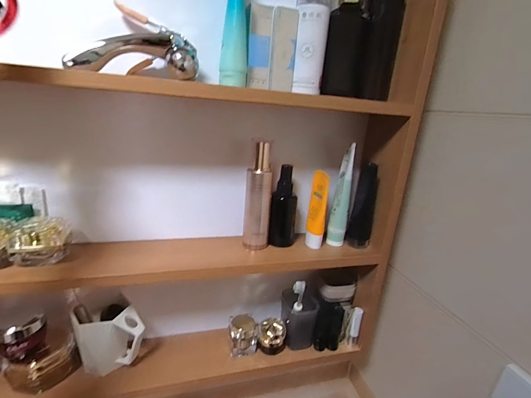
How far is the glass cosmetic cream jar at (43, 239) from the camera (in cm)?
39.5
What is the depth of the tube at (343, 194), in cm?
49.5
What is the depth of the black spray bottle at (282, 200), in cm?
48.3
